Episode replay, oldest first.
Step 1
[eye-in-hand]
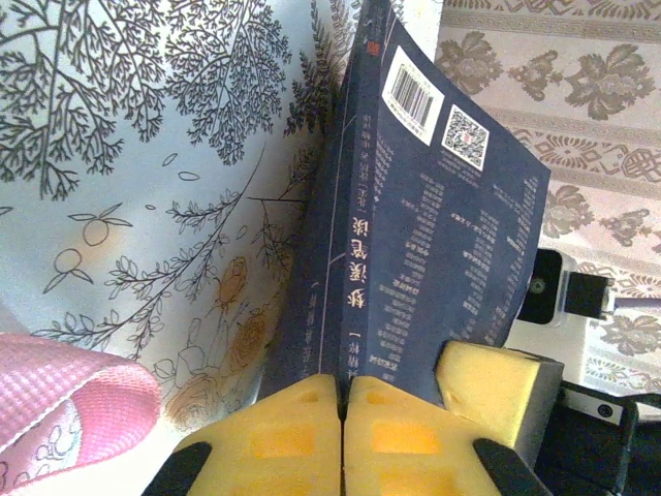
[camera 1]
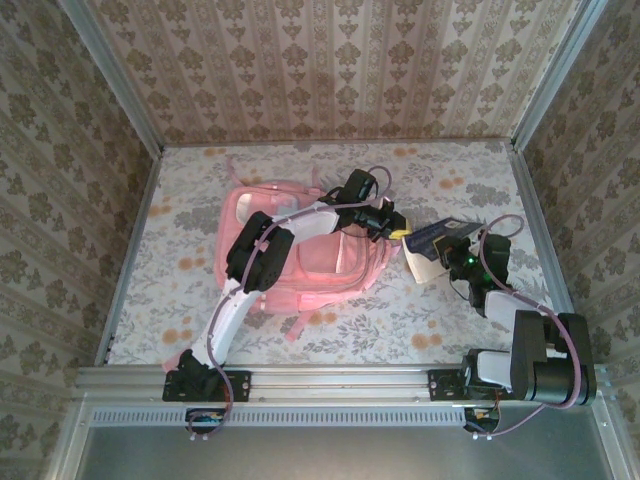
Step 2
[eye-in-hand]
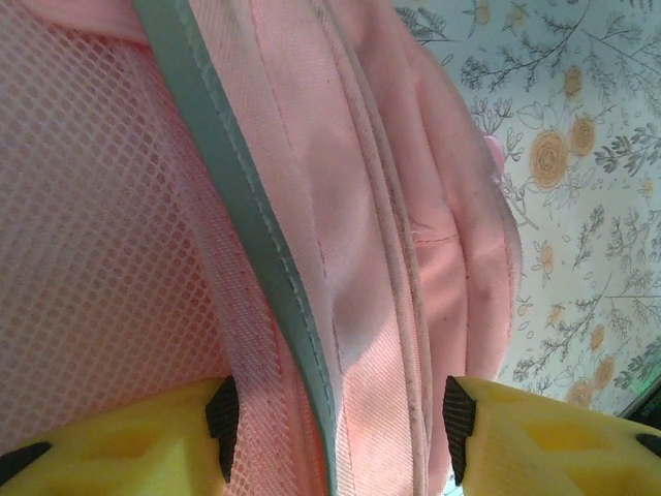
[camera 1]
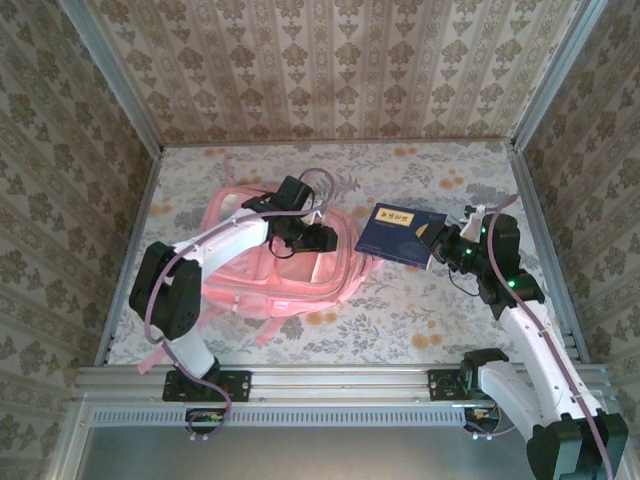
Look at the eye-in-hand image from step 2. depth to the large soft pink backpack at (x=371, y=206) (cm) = 11.3
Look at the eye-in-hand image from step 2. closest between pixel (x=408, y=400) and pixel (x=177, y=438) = pixel (x=177, y=438)
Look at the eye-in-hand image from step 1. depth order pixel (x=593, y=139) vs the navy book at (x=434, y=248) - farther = pixel (x=593, y=139)
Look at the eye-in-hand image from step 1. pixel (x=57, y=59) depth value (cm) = 7.9
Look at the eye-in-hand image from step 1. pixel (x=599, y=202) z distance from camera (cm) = 43.9
